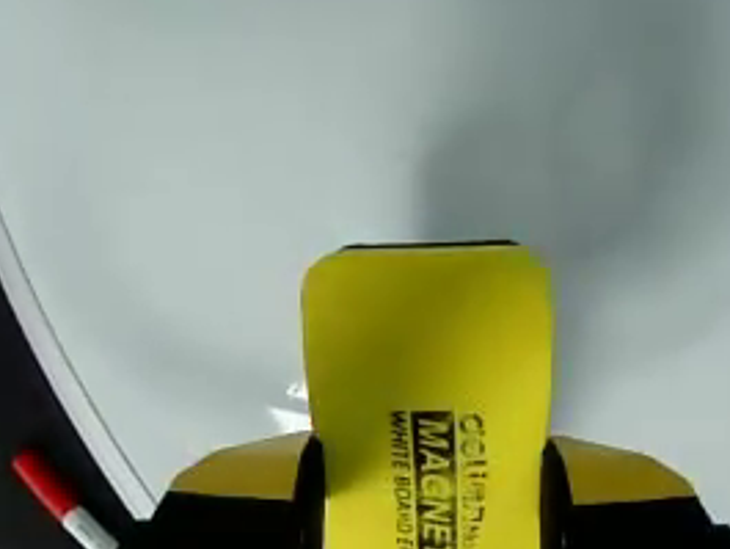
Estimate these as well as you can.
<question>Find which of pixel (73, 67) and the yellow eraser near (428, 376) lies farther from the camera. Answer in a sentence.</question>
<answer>Pixel (73, 67) is the farther one.</answer>
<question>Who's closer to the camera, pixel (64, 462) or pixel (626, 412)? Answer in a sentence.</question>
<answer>I'd say pixel (626, 412).</answer>
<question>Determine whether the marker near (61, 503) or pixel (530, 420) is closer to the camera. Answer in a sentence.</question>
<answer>Pixel (530, 420) is nearer.</answer>
